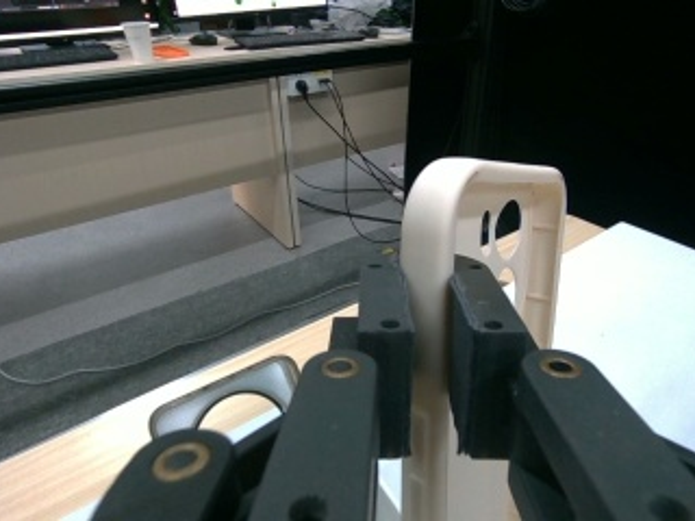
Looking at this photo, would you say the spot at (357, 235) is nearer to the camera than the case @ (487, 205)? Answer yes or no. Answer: No.
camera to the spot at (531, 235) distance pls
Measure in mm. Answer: 167 mm.
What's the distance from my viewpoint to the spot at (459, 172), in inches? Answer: 4.0 in.
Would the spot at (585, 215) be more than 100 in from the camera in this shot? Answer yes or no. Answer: No.
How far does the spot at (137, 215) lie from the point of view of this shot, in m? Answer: 2.240 m.
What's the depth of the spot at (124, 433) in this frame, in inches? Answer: 16.4 in.
